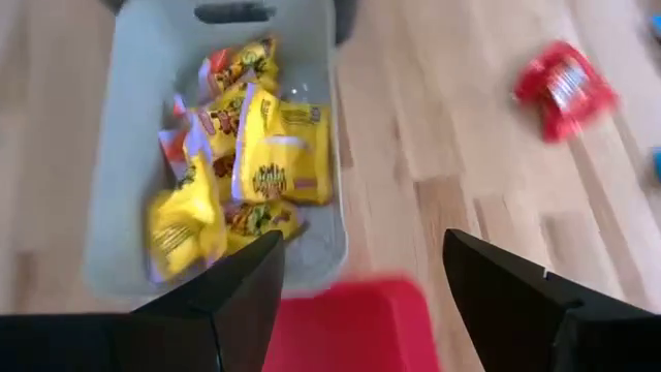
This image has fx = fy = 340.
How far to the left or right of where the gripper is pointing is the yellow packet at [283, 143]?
Left: 0.049 m.
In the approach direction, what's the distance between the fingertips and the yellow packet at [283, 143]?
0.141 m.
